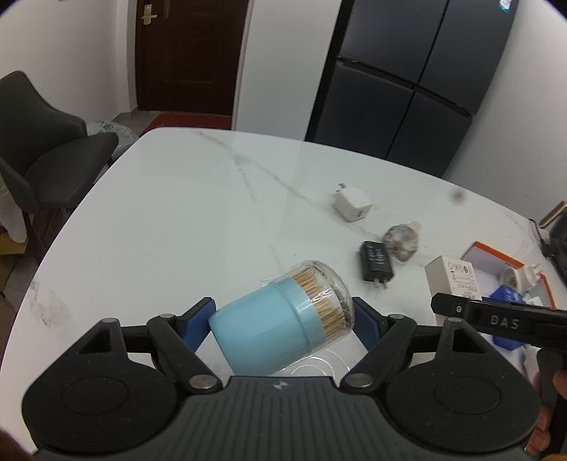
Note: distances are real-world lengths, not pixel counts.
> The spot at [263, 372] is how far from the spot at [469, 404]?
9.2 centimeters
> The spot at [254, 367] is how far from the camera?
11.1 centimeters
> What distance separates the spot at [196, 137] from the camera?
42.7 centimeters
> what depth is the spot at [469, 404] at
4.3 centimeters
